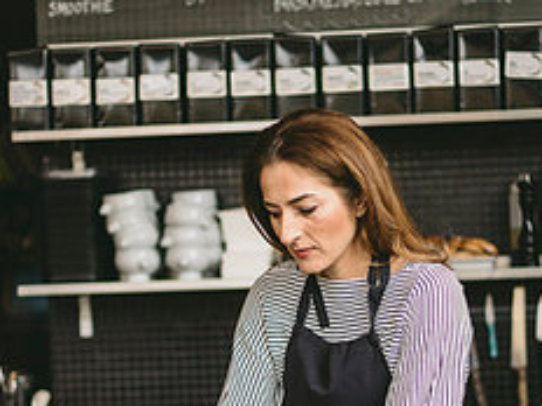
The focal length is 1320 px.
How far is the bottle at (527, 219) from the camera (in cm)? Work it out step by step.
Edges: (527, 173), (527, 266)
Real size ≈ 30.2 cm
Apparent size = 266 - 173 = 93 px
Distance from the camera = focal length * real size / apparent size = 1320 * 30.2 / 93 = 428.6 cm
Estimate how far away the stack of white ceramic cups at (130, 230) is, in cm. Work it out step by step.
Edges: (127, 191), (141, 282)
Real size ≈ 30.5 cm
Apparent size = sqrt((141 - 127)^2 + (282 - 191)^2) = 92 px
Distance from the camera = focal length * real size / apparent size = 1320 * 30.5 / 92 = 437.6 cm
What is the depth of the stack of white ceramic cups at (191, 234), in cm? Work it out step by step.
Edges: (191, 189), (191, 280)
Real size ≈ 29.8 cm
Apparent size = 280 - 189 = 91 px
Distance from the camera = focal length * real size / apparent size = 1320 * 29.8 / 91 = 432.3 cm
